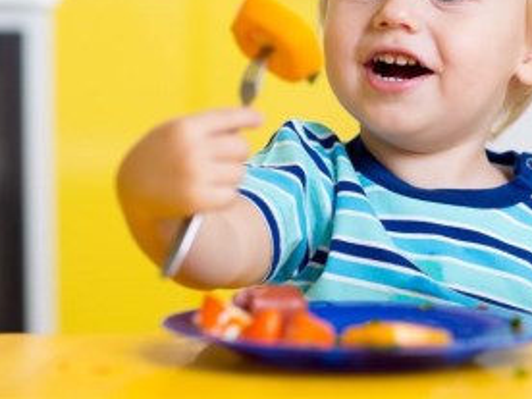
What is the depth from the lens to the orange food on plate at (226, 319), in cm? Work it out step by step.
Edges: (200, 305), (243, 333)
True span across the view ≈ 2.3 cm
Apparent span = sqrt((243 - 200)^2 + (333 - 305)^2) = 51 px
Focal length ≈ 2730 px
Distance from the camera = focal length * true span / apparent span = 2730 * 2.3 / 51 = 123.1 cm
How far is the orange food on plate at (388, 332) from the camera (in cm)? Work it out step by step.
Edges: (341, 334), (451, 334)
True span across the view ≈ 4.8 cm
Apparent span = 451 - 341 = 110 px
Distance from the camera = focal length * true span / apparent span = 2730 * 4.8 / 110 = 119.1 cm
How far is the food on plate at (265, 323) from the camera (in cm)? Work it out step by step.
Edges: (242, 331), (282, 331)
True span across the view ≈ 1.8 cm
Apparent span = 282 - 242 = 40 px
Distance from the camera = focal length * true span / apparent span = 2730 * 1.8 / 40 = 122.8 cm
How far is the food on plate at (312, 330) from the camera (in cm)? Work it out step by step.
Edges: (281, 335), (335, 335)
True span across the view ≈ 2.4 cm
Apparent span = 335 - 281 = 54 px
Distance from the camera = focal length * true span / apparent span = 2730 * 2.4 / 54 = 121.3 cm
